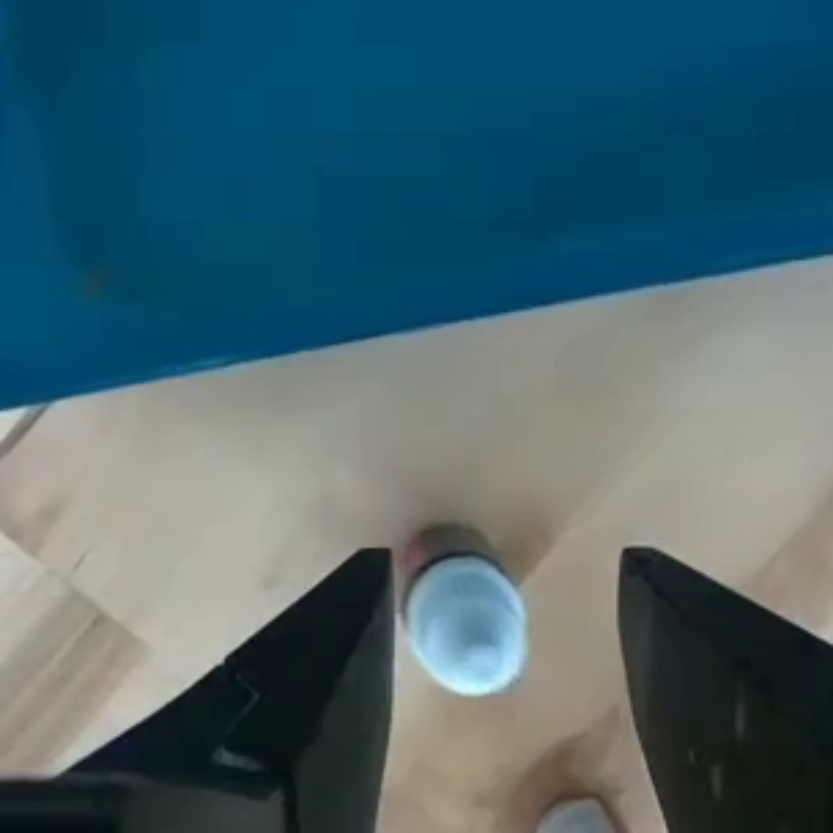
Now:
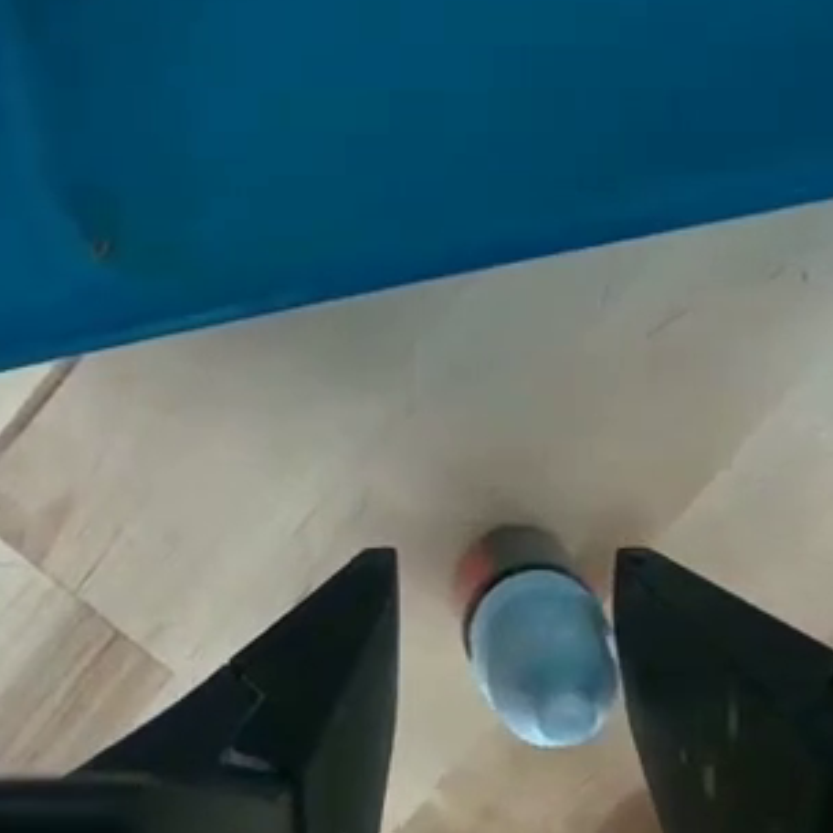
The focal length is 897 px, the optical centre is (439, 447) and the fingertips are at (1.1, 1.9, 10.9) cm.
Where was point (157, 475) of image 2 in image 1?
[141, 480]
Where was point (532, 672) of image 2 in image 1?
[456, 635]
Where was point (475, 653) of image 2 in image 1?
[411, 623]
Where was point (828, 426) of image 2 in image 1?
[707, 447]
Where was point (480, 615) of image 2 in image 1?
[415, 593]
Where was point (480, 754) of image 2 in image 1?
[414, 710]
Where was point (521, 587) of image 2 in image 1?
[450, 571]
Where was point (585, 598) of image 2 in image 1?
[501, 578]
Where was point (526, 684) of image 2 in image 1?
[452, 647]
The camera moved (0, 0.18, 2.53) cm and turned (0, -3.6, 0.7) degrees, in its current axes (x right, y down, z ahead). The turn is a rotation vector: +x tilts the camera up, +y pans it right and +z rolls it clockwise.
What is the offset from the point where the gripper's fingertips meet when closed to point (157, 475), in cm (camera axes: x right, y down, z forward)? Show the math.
Same point in image 1: (141, 480)
Lens distortion: small
With the camera's turn undone = (141, 480) rotated by (0, 3.6, -0.7) degrees = (203, 483)
Disparity in x = 203 - 157 = 46 px
Pixels from centre = 203 - 439 = -236 px
Depth = (focal length * move right - pixels from centre * move ahead) / disparity = (897 * 0 - (-236) * 2.53) / 46 = (0 - (-597.08)) / 46 = 597.08 / 46 = 13.0 cm
Right of the camera = (x - centre x) * depth / focal length = (157 - 439) * 13.0 / 897 = -4.1 cm
Down from the camera = (y - centre y) * depth / focal length = (475 - 447) * 13.0 / 897 = 0.4 cm
Offset = (right, down, depth) - fingertips = (-4.1, 0.4, 13.0) - (1.1, 1.9, 10.9) = (-5.2, -1.5, 2.1) cm
Would closing now pinch that exact spot? no
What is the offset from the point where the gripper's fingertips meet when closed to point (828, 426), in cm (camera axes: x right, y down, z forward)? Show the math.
Same point in image 1: (707, 447)
Lens distortion: small
With the camera's turn undone = (707, 447) rotated by (0, 3.6, -0.7) degrees = (770, 443)
Disparity in x = 770 - 828 = -58 px
Pixels from centre = 770 - 439 = 331 px
Depth = (focal length * move right - pixels from centre * move ahead) / disparity = (897 * 0 - 331 * 2.53) / (-58) = (0 - 837.43) / (-58) = -837.43 / (-58) = 14.4 cm
Right of the camera = (x - centre x) * depth / focal length = (828 - 439) * 14.4 / 897 = 6.2 cm
Down from the camera = (y - centre y) * depth / focal length = (426 - 447) * 14.4 / 897 = -0.3 cm
Offset = (right, down, depth) - fingertips = (6.2, -0.3, 14.4) - (1.1, 1.9, 10.9) = (5.1, -2.2, 3.5) cm
Would closing now pinch that exact spot? no
